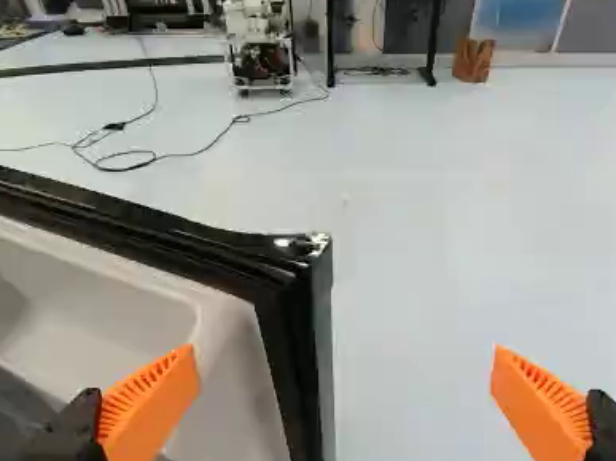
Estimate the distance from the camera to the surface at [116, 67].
4.26 m

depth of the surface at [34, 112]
3.20 m

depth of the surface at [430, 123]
2.68 m

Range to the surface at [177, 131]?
2.74 m

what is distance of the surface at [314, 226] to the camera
1.70 m

